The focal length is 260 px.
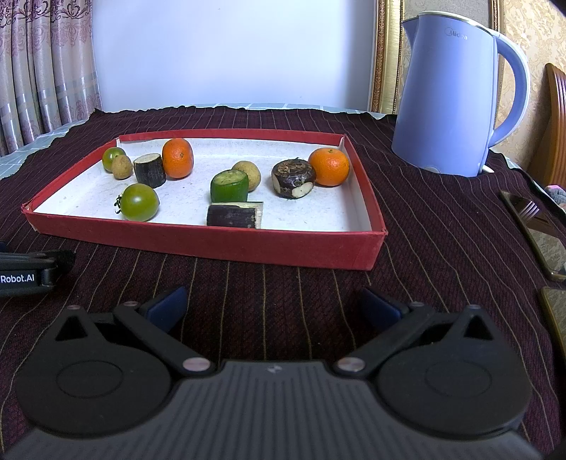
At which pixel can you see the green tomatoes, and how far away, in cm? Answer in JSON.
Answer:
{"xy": [139, 202], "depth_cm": 19.2}

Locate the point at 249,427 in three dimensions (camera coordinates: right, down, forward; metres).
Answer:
(-0.005, 0.037, 0.038)

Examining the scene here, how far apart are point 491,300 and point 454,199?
0.14 meters

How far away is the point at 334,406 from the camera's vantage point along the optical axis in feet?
0.14

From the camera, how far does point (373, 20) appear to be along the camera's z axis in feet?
1.90

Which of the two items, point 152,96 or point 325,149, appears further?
point 152,96

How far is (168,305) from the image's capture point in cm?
10.5

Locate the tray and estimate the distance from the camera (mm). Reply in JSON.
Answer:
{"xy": [212, 244], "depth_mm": 162}

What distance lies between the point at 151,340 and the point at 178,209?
0.17 metres

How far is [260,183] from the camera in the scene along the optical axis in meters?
0.26

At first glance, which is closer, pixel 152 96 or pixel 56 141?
pixel 56 141

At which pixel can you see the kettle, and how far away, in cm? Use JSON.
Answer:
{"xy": [449, 99], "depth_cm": 25.0}

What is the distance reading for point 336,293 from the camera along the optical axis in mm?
152

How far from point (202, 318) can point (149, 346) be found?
78 mm

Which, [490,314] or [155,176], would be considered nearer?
[490,314]

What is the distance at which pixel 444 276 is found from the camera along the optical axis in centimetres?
15.8

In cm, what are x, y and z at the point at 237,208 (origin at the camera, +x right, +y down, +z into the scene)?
(-2.3, -1.0, 16.4)

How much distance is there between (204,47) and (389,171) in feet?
2.75

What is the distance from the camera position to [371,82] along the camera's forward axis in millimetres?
635

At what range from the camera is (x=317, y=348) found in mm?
122

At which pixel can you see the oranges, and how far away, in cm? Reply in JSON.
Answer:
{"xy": [329, 167], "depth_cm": 23.8}
